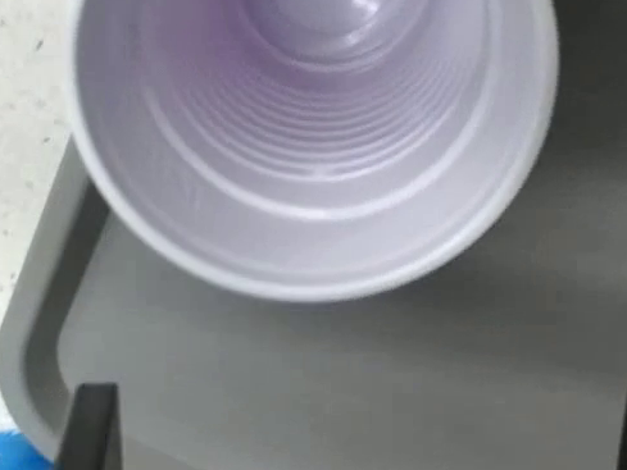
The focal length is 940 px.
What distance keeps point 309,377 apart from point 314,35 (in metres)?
0.131

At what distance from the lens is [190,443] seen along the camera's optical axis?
37.1cm

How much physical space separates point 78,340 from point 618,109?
0.203 meters

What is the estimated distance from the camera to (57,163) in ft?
1.058

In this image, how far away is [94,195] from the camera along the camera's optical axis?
12.37 inches

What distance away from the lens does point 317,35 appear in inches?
11.28

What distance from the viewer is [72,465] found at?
12.6 cm

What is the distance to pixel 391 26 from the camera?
0.922 ft

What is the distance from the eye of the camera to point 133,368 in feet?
1.165

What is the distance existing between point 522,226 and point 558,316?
0.038 meters

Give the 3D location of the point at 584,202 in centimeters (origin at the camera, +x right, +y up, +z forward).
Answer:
(8.6, 1.0, 31.8)

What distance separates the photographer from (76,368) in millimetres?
357

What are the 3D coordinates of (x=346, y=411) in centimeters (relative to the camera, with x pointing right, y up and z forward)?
(1.2, -6.8, 36.0)

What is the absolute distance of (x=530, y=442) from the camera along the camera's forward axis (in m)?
0.361

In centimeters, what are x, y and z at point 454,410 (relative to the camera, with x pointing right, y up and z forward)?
(5.2, -6.6, 35.6)

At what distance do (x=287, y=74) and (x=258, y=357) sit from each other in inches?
4.69
